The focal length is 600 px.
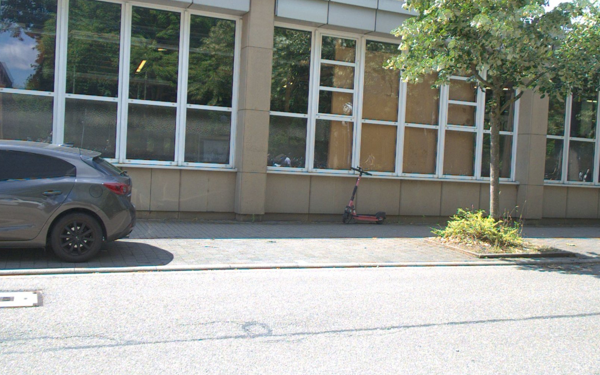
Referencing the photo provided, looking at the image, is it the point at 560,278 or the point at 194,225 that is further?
the point at 194,225

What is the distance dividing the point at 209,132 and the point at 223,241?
126 inches

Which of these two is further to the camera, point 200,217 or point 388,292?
point 200,217

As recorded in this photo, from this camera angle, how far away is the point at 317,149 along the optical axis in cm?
1386

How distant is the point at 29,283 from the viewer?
269 inches

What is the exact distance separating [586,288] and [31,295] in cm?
700

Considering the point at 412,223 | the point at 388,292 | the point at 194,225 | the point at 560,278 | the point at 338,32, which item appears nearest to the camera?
the point at 388,292

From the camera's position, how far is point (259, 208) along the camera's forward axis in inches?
494

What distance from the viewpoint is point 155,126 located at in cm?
1205

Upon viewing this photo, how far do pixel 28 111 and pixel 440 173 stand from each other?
9396 mm

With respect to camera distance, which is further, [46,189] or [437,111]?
[437,111]

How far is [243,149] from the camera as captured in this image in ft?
40.7

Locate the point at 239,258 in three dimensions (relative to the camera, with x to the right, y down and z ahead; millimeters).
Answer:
(-894, 1002, 8920)

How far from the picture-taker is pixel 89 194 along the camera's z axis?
25.5 ft

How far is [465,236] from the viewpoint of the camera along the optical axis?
37.6 feet

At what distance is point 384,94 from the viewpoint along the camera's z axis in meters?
14.2

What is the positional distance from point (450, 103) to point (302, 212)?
4698mm

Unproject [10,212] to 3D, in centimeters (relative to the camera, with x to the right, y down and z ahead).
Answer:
(-359, 30, 739)

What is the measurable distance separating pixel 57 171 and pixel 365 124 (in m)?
7.88

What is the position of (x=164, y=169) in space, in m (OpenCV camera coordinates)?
(-2.72, -0.33, 12.00)

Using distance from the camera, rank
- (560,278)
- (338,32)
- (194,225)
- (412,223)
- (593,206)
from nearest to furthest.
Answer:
(560,278) → (194,225) → (338,32) → (412,223) → (593,206)

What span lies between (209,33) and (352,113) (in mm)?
5036

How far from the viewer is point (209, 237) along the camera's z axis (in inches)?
413
